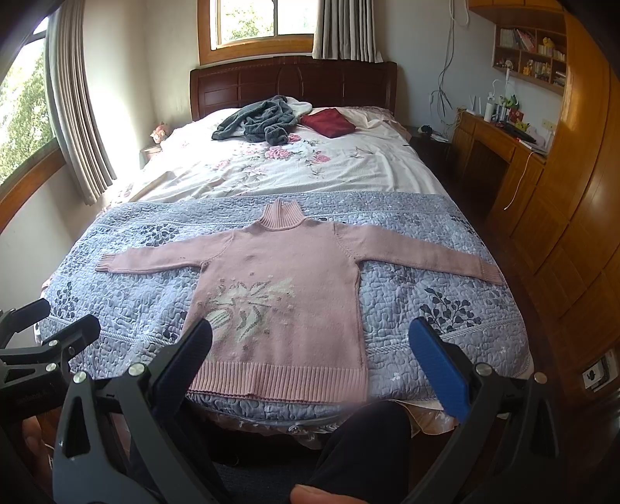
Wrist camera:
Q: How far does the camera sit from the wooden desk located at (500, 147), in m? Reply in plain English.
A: Approximately 1.32 metres.
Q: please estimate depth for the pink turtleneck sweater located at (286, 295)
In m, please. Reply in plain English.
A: It's about 0.58 metres away.
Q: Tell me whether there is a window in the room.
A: Yes, there are windows in the room.
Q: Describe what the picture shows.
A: A bedroom seen from behind dark gripper arms, with a garment spread out flat on a large bed, curtained windows, and wooden furniture along the right side.
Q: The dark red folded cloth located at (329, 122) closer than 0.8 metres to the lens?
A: nope
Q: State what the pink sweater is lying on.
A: The pink sweater is lying on a blue-grey quilted cover on the bed.
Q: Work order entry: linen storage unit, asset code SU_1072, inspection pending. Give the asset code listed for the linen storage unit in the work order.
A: The asset code is SU_1072.
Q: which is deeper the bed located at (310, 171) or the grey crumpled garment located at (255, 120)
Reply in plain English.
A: I think the grey crumpled garment.
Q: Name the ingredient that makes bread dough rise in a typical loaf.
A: Yeast.
